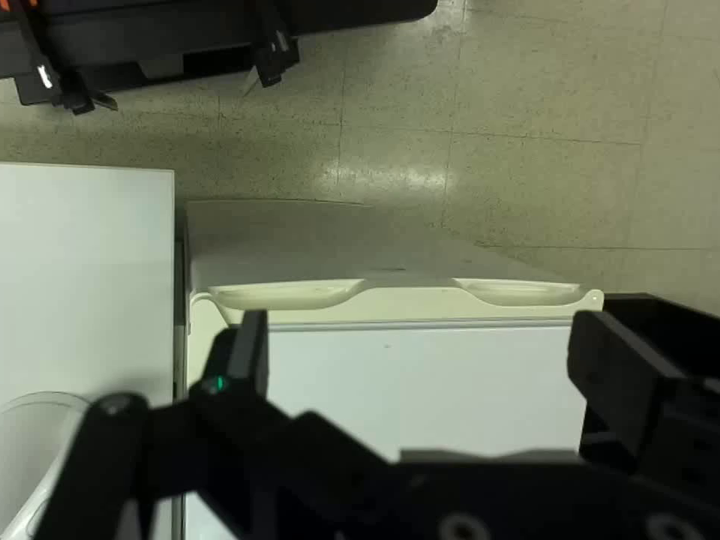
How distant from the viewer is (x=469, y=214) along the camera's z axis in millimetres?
1479

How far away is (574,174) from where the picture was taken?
1548mm

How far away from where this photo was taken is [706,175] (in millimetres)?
1675

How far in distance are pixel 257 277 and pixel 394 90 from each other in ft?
3.031

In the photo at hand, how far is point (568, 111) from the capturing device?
58.97 inches

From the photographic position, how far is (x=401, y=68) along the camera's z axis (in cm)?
133.7

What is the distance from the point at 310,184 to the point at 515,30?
0.639 metres

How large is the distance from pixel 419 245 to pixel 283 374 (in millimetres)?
328

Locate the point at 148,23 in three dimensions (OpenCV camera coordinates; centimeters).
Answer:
(-19.1, -22.2, 48.3)

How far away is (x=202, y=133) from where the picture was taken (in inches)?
48.52

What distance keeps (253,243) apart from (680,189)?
1.432 meters

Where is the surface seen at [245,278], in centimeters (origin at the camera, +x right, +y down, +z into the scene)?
(-11.5, 0.9, 54.6)

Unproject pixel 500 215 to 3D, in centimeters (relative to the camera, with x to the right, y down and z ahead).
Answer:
(37.3, -14.6, 150.7)

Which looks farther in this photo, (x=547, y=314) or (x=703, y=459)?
(x=547, y=314)

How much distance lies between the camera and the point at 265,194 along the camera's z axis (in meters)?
1.307

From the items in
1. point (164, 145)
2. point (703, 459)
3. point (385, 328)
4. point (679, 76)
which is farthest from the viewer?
point (679, 76)

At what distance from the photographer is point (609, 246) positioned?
64.34 inches

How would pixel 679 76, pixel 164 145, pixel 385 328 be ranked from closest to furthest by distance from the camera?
pixel 385 328
pixel 164 145
pixel 679 76

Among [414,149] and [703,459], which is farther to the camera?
[414,149]

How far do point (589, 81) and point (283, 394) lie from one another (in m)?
1.315

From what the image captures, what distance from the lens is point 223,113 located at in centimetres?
123.7

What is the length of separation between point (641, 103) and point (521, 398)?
1242mm

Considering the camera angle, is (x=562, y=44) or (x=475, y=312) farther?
(x=562, y=44)
